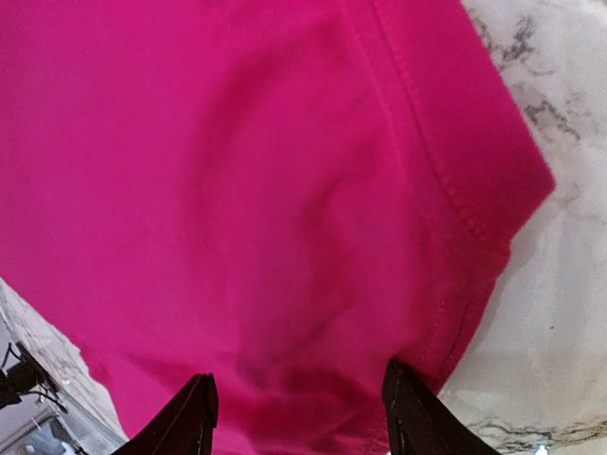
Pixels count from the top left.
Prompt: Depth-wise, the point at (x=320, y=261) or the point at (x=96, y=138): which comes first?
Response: The point at (x=320, y=261) is in front.

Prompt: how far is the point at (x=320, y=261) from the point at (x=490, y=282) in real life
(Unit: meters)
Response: Around 0.047 meters, point to point.

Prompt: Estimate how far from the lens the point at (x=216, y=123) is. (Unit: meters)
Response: Roughly 0.092 meters.

